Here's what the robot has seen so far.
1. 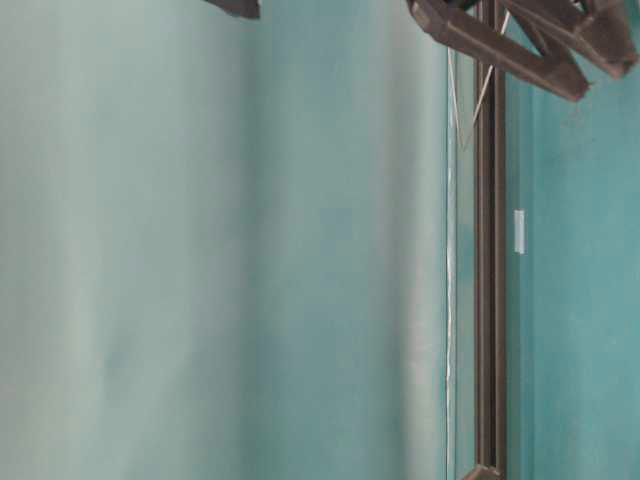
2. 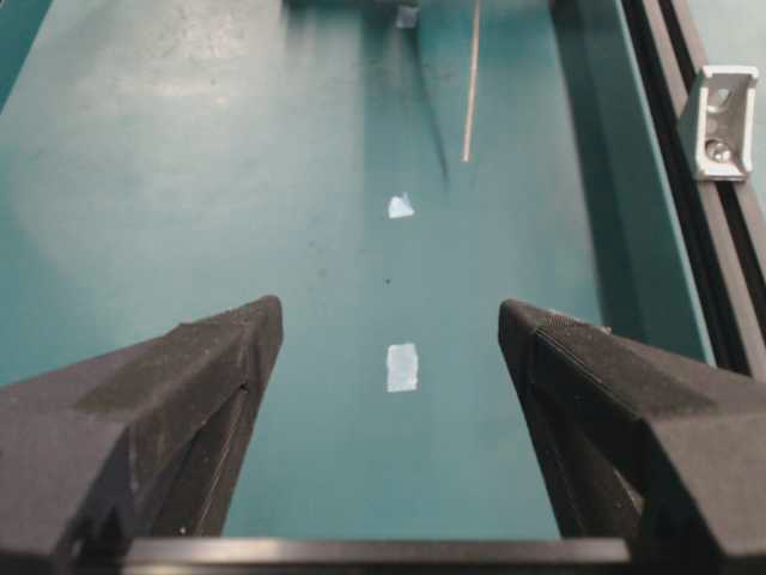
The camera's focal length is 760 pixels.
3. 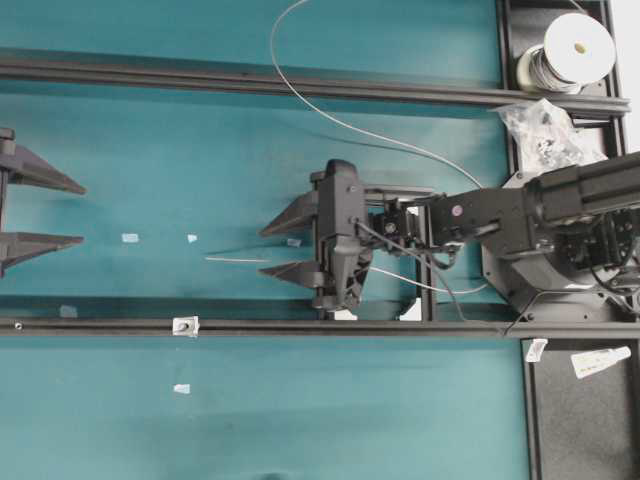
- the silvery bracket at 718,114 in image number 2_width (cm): 2
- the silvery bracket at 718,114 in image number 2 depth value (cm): 27
